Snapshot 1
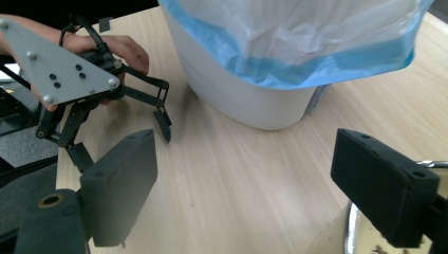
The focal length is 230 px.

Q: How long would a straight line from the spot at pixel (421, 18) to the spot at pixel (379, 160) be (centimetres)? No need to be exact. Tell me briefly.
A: Just about 12 centimeters.
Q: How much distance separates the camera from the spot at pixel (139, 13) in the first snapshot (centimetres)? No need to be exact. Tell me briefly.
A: Somewhere near 46 centimeters.
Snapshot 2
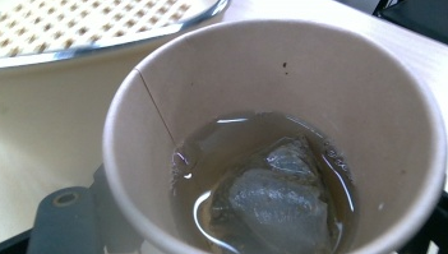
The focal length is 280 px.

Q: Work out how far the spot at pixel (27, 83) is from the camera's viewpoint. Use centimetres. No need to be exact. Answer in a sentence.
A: The depth is 10 centimeters.
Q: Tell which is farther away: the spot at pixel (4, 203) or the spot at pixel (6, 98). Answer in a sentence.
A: The more distant is the spot at pixel (4, 203).
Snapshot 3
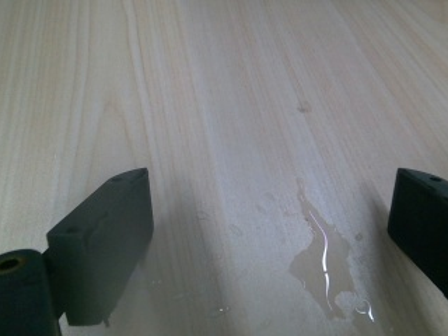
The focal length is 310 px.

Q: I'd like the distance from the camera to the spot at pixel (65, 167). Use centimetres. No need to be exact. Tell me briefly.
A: 12 centimeters, roughly.
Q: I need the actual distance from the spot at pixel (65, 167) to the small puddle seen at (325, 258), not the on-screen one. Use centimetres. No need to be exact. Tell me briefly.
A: Best guess: 10 centimeters.
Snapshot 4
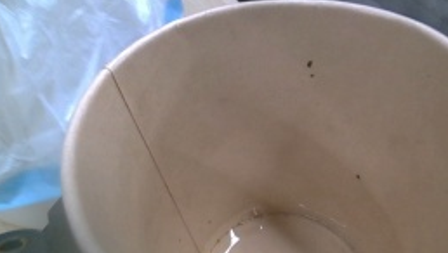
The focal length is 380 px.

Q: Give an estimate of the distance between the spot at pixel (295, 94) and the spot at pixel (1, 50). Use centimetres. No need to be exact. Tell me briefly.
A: Roughly 13 centimeters.
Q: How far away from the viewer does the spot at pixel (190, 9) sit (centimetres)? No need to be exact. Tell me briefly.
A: 55 centimeters from the camera.
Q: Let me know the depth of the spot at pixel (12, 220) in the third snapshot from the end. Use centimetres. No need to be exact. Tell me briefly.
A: Depth: 19 centimeters.
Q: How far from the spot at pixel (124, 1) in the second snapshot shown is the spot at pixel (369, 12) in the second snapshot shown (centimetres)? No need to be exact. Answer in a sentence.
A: I get 184 centimeters.
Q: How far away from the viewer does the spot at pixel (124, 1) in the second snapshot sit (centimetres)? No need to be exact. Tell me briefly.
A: Roughly 17 centimeters from the viewpoint.
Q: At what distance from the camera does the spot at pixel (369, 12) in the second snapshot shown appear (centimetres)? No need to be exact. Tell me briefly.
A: Around 163 centimeters.
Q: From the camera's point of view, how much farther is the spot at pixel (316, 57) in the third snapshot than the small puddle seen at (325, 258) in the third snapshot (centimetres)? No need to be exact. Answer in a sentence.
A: The spot at pixel (316, 57) in the third snapshot sits 4 centimeters further back.
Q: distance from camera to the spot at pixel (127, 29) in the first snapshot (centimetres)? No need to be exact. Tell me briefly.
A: Close to 43 centimeters.
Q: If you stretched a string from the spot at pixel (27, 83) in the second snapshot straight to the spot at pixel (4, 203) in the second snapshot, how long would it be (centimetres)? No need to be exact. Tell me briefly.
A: 15 centimeters or so.
